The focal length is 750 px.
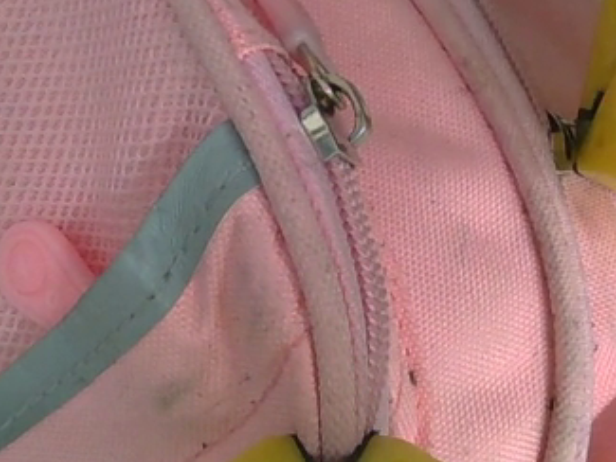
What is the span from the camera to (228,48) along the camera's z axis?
92 mm

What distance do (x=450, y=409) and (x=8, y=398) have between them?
2.53 inches

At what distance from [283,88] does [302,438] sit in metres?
0.043

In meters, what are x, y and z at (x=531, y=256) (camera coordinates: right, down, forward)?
(0.036, 0.004, 0.121)

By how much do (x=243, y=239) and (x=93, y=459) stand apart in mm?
41

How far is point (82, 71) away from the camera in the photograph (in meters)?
0.103

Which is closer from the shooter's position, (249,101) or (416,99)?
(249,101)

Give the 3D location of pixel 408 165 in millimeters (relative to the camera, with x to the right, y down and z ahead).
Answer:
(16, -10, 117)

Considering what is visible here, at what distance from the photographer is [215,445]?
100 millimetres

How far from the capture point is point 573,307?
4.70 inches

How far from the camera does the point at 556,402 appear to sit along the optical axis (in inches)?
4.71

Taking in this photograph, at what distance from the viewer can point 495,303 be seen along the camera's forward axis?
0.383 feet

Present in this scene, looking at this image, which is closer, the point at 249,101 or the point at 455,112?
the point at 249,101

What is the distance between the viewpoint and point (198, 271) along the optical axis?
95 mm

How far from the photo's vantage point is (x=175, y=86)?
0.096 metres

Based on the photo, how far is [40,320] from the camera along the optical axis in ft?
0.341

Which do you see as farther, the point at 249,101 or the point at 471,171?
the point at 471,171

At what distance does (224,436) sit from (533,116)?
0.070 m

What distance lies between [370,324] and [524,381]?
40 mm

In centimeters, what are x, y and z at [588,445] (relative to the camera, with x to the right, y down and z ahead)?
(4.6, 3.5, 12.1)

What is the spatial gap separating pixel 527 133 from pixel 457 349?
1.46 inches
